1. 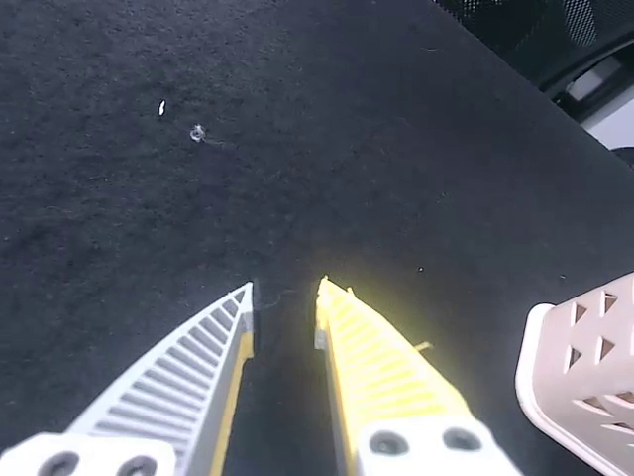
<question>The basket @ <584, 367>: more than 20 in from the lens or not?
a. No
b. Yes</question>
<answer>a</answer>
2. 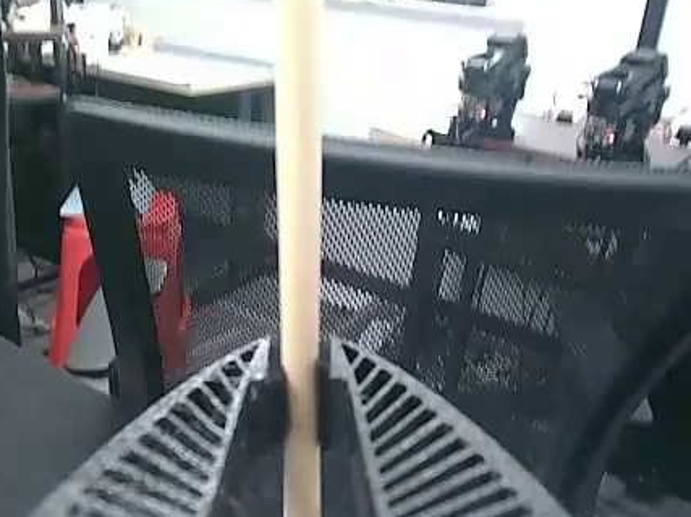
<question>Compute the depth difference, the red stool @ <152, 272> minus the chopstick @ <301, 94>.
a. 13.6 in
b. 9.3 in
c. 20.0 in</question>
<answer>a</answer>
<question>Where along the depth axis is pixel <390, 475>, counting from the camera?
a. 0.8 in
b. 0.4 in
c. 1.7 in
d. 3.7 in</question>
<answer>d</answer>
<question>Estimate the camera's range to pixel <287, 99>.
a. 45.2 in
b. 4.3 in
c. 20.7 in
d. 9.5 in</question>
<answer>b</answer>
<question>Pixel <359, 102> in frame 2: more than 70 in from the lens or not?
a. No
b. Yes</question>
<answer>b</answer>
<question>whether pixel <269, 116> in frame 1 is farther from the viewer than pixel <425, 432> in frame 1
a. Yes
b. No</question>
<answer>a</answer>
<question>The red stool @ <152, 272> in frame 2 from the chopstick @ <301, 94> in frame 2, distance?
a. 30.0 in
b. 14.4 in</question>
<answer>b</answer>
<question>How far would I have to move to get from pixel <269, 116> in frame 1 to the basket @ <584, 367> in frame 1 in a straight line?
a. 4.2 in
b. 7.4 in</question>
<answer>b</answer>
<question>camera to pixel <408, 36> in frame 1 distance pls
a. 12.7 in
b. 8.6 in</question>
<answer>a</answer>
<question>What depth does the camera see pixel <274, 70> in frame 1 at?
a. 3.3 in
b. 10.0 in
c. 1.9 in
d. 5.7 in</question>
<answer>b</answer>
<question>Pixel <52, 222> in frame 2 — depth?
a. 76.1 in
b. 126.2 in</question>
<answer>a</answer>
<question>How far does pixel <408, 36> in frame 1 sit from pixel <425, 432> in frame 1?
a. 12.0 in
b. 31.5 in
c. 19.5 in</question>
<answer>a</answer>
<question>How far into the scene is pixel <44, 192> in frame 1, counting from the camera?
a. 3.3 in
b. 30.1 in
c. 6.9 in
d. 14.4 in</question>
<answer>c</answer>
